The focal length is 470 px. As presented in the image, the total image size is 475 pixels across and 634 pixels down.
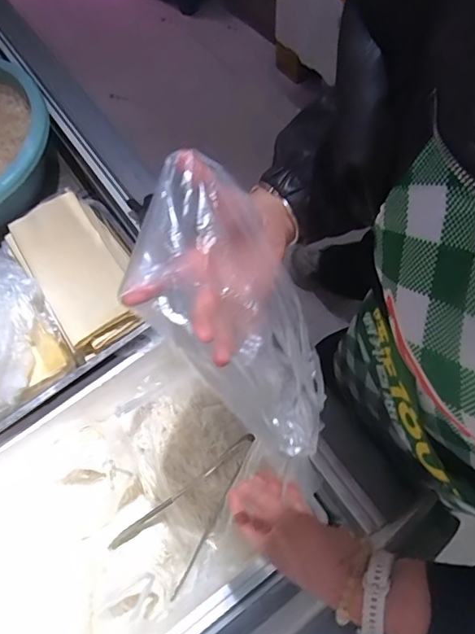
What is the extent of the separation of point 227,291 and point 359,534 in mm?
440

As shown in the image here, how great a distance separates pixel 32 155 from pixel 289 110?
5.054 ft

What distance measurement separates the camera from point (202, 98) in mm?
1991

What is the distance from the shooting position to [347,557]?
1.288 ft

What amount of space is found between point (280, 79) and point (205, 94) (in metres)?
0.330

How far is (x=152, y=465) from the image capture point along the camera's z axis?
2.665ft

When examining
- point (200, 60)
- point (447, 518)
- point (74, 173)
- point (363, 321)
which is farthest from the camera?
point (200, 60)

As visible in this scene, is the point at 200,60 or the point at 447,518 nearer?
the point at 447,518

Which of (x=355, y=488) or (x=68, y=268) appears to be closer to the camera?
(x=355, y=488)

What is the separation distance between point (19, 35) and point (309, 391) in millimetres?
1521

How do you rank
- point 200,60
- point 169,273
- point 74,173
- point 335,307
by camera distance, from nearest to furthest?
point 169,273, point 74,173, point 335,307, point 200,60

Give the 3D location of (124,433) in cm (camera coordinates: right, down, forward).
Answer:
(-20.5, 21.1, 84.8)

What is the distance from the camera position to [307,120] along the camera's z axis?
0.439 meters

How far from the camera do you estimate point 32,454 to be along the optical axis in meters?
0.836

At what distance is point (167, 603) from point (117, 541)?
0.125 m

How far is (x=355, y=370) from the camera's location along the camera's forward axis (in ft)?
2.297

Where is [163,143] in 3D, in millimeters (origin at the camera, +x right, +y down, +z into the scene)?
(-311, -732, 1947)

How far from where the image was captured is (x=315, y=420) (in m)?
0.437

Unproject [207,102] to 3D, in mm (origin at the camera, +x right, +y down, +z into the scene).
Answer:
(-129, -930, 1996)

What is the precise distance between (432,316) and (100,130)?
1767 mm

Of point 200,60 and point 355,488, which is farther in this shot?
point 200,60

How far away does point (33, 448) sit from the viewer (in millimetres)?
836

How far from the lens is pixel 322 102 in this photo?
1.454ft
